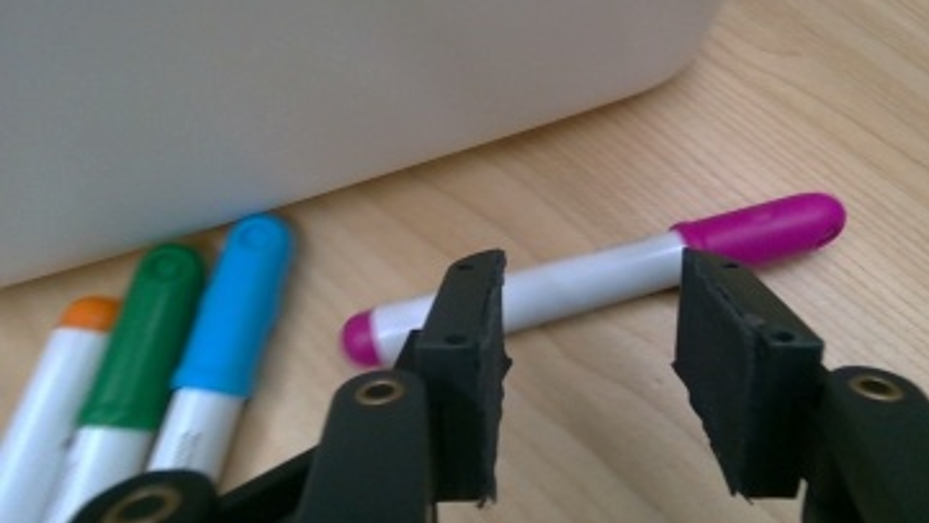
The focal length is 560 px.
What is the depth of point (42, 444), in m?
0.127
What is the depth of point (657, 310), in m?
0.153
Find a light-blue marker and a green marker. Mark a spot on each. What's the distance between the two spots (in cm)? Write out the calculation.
Light-blue marker: at (214, 377), depth: about 13.1 cm
Green marker: at (122, 410), depth: about 12.9 cm
Offset in the image plane: about 2.1 cm
Depth offset = 13.1 - 12.9 = 0.2 cm
Distance = sqrt(offset in the image plane^2 + depth offset^2) = sqrt(2.1^2 + 0.2^2) = 2.1 cm
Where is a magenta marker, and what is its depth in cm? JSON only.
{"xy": [775, 230], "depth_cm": 15.0}
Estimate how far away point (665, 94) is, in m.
0.179
